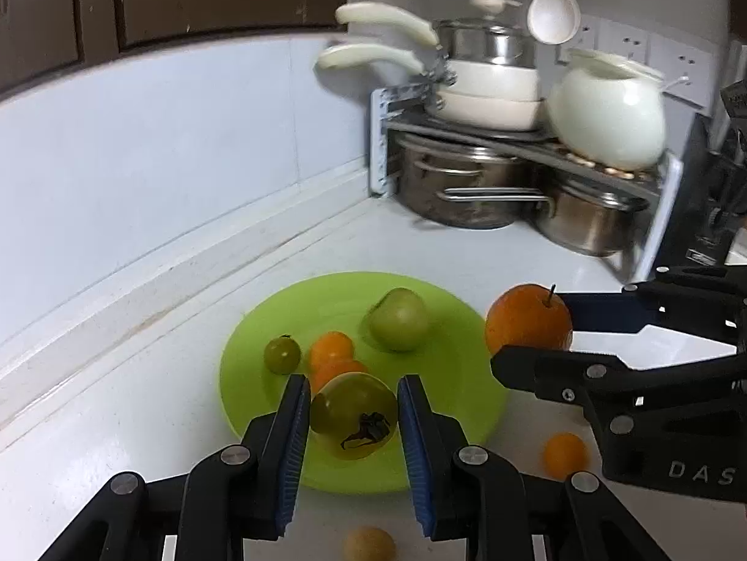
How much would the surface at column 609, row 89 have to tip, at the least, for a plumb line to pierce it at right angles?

Approximately 79 degrees

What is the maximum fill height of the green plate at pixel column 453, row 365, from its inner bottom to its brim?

Approximately 1.5 cm

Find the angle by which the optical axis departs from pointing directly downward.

Approximately 54 degrees

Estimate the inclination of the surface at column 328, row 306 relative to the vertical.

Approximately 73 degrees

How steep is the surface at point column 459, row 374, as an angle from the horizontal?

Approximately 20 degrees

